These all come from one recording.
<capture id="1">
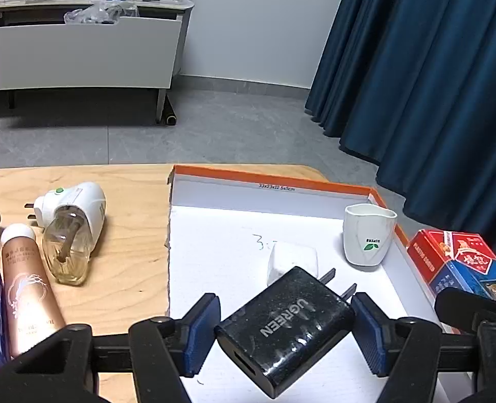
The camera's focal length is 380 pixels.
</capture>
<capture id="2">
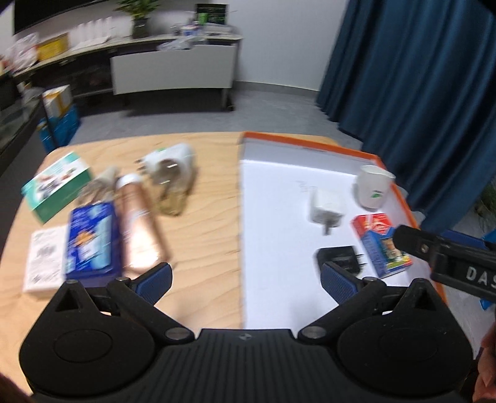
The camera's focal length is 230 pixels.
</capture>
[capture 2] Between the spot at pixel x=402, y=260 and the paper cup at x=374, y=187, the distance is eleven centimetres.
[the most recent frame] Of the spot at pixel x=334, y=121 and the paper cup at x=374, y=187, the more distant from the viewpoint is the spot at pixel x=334, y=121.
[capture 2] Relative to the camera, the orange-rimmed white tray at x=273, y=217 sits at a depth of twenty-eight centimetres.
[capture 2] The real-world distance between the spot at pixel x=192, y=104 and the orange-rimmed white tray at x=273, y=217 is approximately one hundred twenty-one centimetres.
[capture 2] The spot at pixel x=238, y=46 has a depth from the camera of one hundred two centimetres.
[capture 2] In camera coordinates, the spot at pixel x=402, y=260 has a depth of twenty-four centimetres.
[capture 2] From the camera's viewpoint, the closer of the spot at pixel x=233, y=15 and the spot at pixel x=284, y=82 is the spot at pixel x=233, y=15.
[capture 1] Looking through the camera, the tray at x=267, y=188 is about thirty-nine centimetres away.
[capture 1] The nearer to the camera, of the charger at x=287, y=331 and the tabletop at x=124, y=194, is the charger.
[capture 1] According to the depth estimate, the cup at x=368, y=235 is thirty-five centimetres from the camera.
